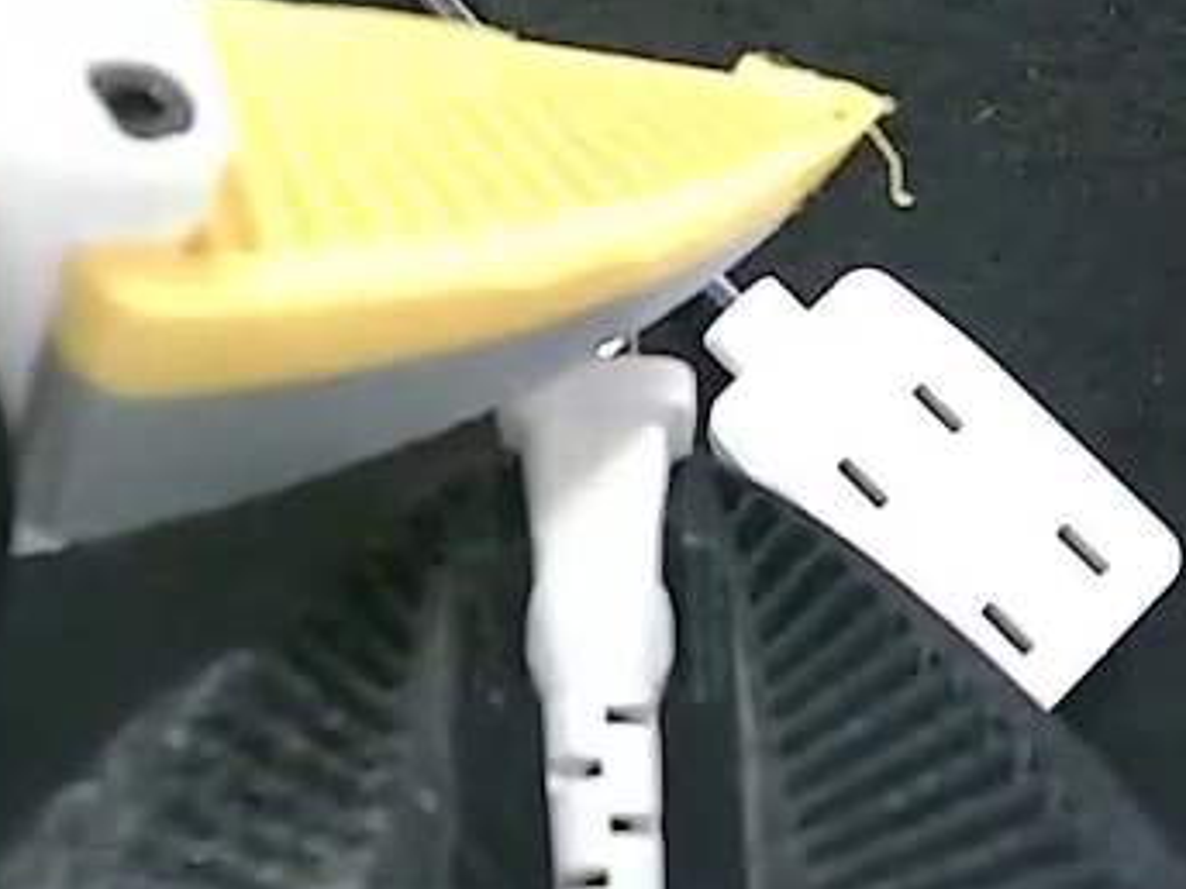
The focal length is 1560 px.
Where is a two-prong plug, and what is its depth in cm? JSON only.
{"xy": [594, 666], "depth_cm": 11.4}
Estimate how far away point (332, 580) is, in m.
0.107
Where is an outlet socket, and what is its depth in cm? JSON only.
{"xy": [949, 473], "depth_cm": 17.1}
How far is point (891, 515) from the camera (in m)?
0.169
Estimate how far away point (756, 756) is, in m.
0.093
